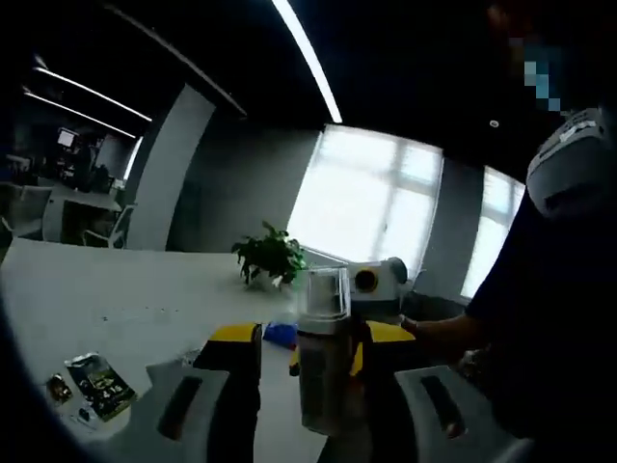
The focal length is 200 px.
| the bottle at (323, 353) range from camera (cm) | 10 |
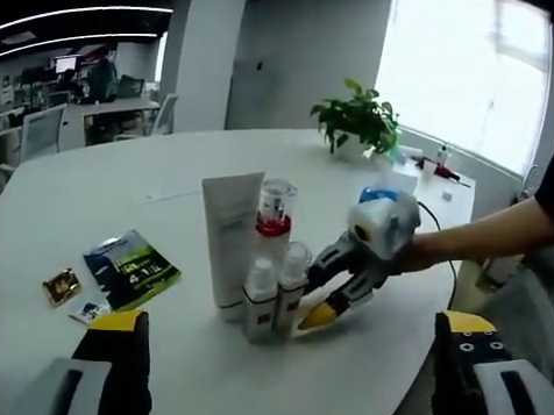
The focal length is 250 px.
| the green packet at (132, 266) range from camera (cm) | 32 |
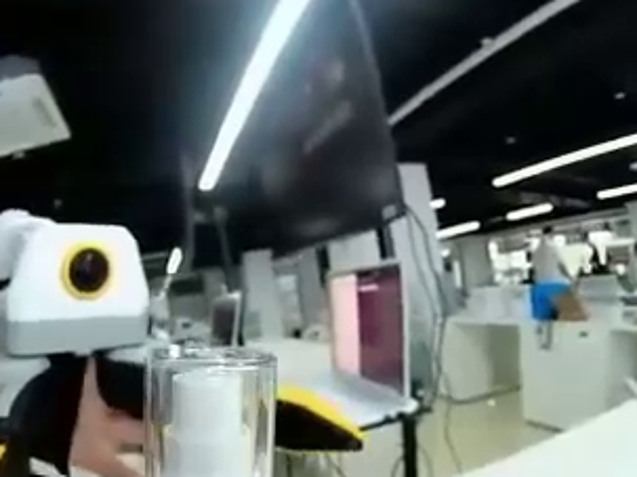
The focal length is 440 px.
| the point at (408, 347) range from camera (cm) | 72 |
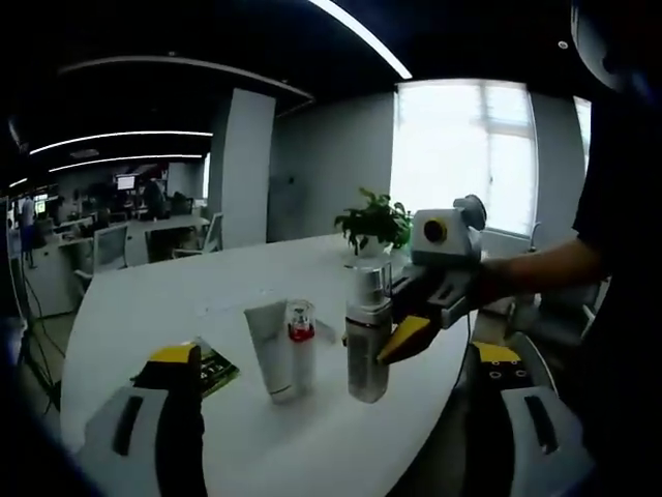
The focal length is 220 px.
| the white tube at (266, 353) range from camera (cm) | 25 |
